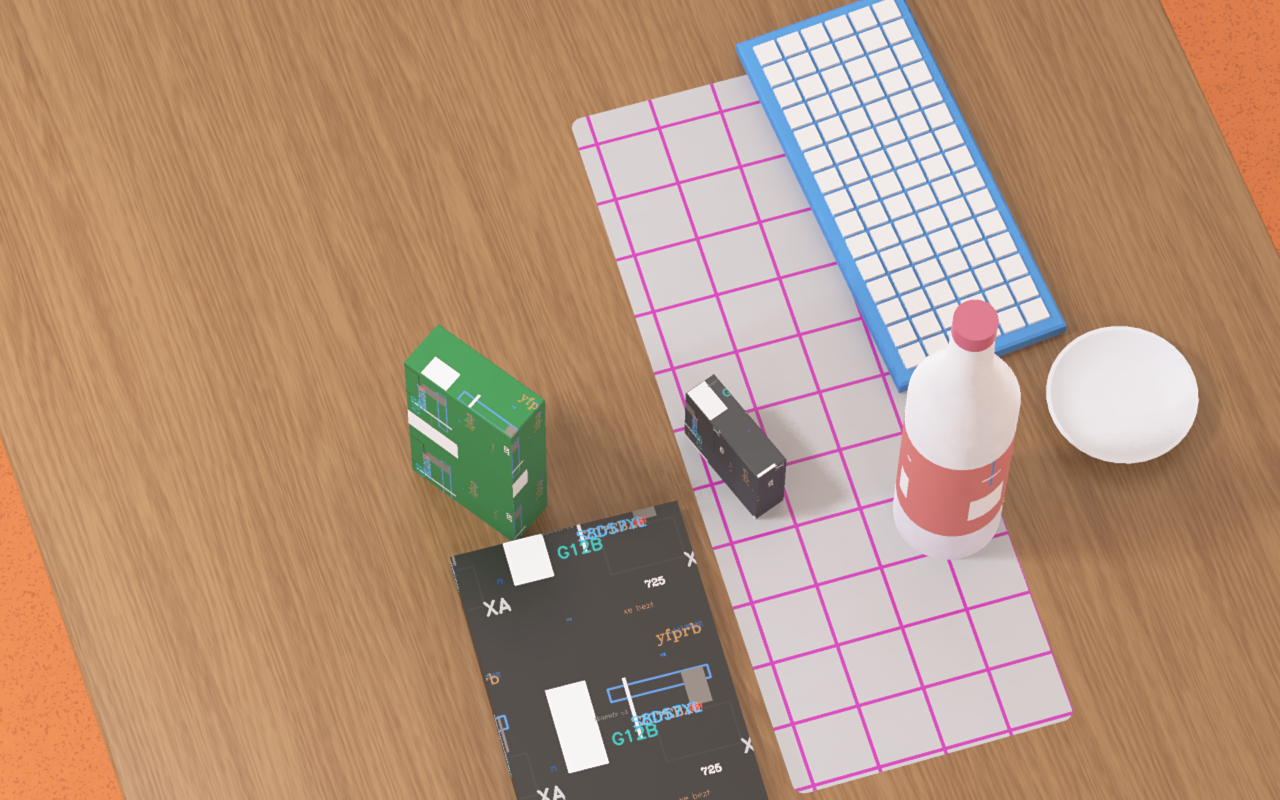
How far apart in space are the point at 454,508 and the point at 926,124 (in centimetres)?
45.2

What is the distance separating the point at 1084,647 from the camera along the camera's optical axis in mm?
3516

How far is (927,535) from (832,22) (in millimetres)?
423

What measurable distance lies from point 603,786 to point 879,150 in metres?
0.53

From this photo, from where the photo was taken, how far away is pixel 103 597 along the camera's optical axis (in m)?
3.53

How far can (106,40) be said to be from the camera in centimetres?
371.8

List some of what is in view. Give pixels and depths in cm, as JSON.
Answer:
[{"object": "bowl", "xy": [1122, 394], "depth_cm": 359.6}, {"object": "bottle", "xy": [957, 440], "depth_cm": 337.2}]

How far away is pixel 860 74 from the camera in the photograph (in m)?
3.69

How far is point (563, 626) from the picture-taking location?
3.50 m

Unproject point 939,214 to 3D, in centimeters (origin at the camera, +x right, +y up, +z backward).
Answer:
(21.6, 13.4, -364.2)

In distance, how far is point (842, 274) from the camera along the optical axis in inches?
143.19

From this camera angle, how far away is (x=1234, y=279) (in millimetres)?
3641

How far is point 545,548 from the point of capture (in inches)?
138.89

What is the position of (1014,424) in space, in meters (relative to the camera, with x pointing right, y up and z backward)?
(0.251, -0.016, -3.392)

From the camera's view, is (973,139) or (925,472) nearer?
(925,472)

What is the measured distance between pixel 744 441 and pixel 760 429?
0.01m
